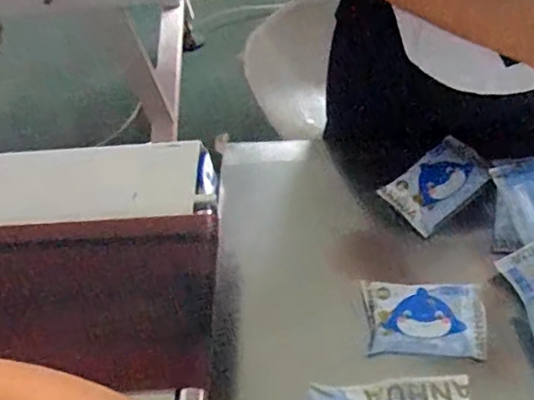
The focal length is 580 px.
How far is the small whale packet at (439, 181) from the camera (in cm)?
76.4
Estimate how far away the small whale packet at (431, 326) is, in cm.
66.9
